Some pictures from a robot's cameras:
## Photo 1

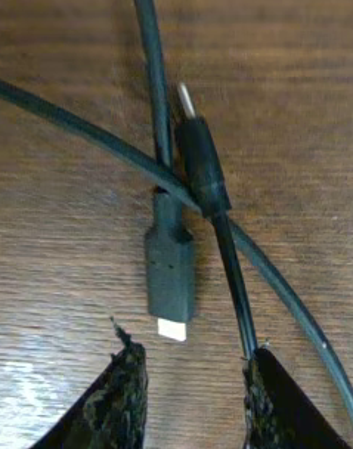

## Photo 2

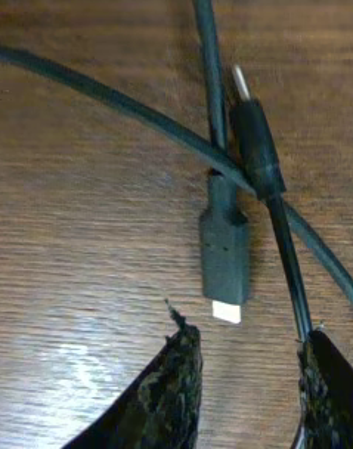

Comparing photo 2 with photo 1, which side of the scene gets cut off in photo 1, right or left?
left
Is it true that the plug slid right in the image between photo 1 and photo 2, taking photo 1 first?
yes
